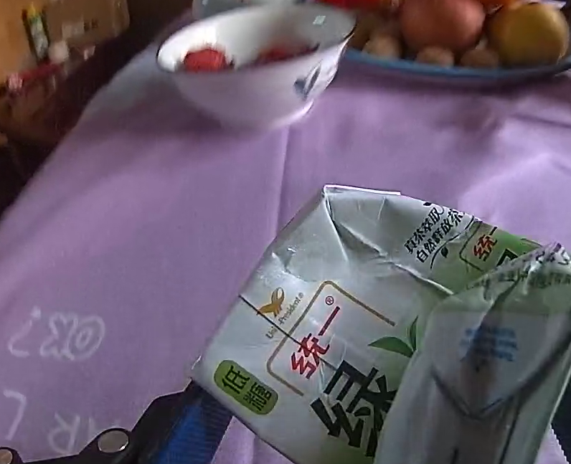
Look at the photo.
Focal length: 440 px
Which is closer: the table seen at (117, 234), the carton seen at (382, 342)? The carton
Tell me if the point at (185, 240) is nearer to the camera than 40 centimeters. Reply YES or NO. YES
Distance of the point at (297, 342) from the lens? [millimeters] ~101 millimeters
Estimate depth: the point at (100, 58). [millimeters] ~1785 millimeters
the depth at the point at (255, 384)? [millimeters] ~98 millimeters
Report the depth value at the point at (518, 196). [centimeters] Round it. ~24 centimeters
